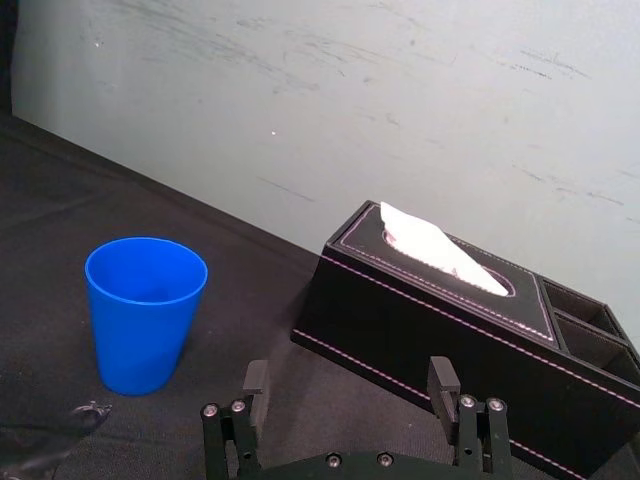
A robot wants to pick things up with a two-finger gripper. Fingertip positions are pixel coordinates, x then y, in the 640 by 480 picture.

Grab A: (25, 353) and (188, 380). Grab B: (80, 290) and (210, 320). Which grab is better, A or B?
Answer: B

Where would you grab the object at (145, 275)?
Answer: [[62, 303], [217, 311]]

